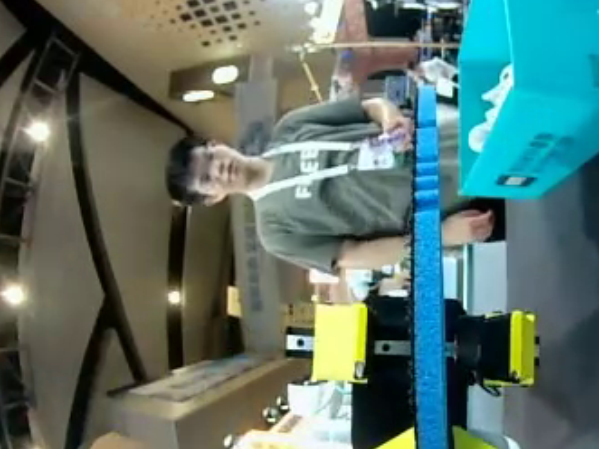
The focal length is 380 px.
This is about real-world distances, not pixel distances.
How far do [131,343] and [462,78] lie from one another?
617.6 cm

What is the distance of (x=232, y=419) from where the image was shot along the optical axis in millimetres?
5450

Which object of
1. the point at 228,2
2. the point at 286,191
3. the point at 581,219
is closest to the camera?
the point at 581,219

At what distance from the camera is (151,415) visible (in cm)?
446.3

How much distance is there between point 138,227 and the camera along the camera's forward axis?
19.460 feet

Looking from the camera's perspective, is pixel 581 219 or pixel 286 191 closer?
pixel 581 219

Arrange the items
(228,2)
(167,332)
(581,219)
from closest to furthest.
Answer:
(581,219) → (228,2) → (167,332)

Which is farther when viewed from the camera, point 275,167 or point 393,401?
point 275,167

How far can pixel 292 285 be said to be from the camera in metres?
7.08

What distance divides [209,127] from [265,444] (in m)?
5.32

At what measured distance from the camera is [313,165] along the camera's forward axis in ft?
3.63

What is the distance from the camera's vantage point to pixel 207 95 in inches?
263.02

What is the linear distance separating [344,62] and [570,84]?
21.422ft

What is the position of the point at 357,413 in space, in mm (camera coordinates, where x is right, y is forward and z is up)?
(27, 188, -102)

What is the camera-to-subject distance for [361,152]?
105.2 cm

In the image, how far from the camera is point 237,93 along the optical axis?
6592 millimetres

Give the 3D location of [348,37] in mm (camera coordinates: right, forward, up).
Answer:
(581, 6039, 3238)

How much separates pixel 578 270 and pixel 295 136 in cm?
90.7

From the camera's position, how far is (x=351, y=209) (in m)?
1.07

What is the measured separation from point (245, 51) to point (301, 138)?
19.874 ft

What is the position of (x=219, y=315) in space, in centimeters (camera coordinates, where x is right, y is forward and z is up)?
(-171.7, 766.4, -177.6)

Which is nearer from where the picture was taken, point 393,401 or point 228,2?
point 393,401

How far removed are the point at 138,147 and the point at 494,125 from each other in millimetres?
6421
